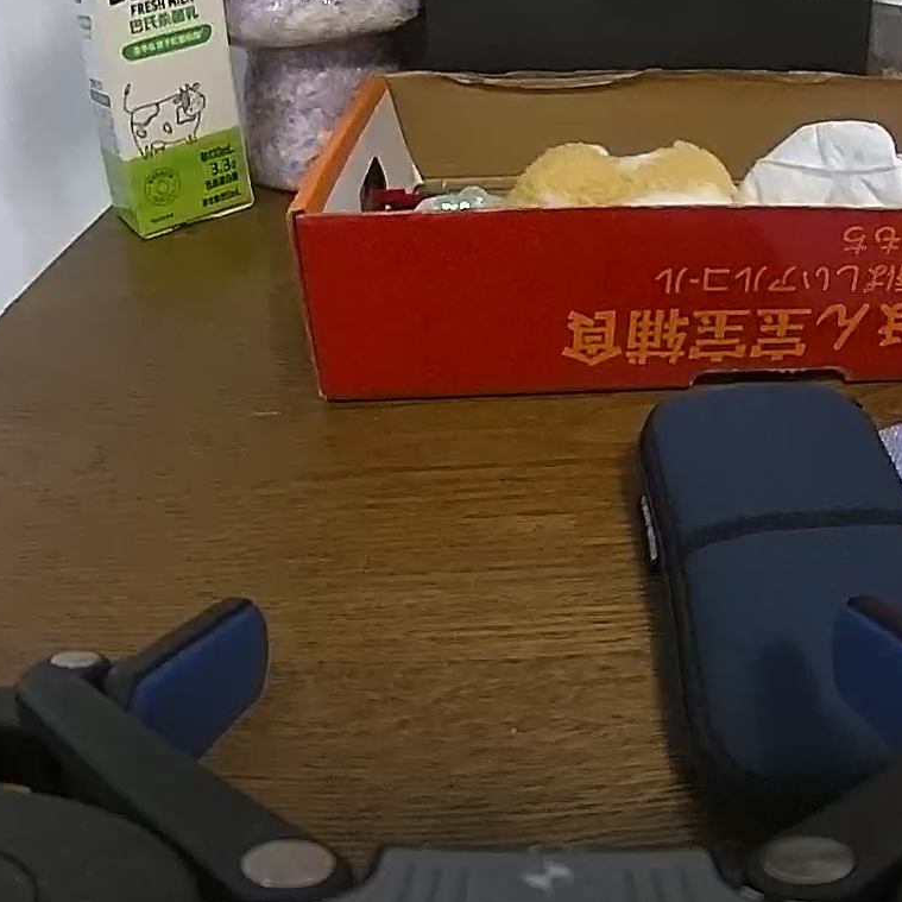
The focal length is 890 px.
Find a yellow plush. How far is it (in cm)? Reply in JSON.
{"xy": [616, 178], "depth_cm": 36.1}
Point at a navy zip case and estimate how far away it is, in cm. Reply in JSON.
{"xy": [782, 547], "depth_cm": 20.7}
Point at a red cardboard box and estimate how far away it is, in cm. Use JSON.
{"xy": [723, 309], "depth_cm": 29.9}
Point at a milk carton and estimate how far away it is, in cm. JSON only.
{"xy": [152, 36], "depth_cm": 41.7}
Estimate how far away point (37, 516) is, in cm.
26.0
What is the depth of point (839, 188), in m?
0.356
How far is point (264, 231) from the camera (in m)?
0.467
